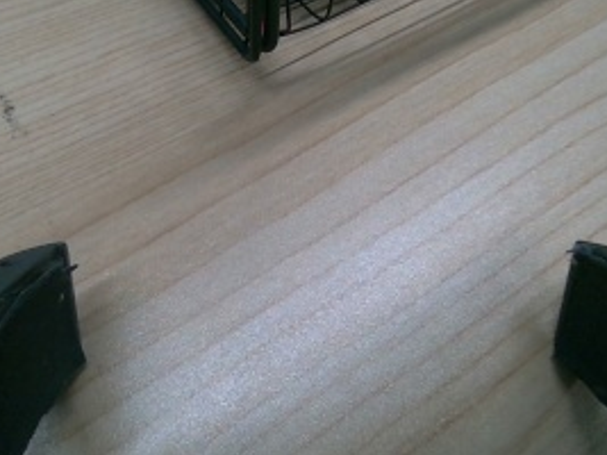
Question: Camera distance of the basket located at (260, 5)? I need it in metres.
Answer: Somewhere near 0.110 m.

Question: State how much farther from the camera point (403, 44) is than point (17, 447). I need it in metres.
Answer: Looks like 0.074 m.

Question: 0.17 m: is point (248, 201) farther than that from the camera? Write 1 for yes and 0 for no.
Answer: 0

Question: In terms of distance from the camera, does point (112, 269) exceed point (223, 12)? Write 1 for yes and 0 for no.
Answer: 0

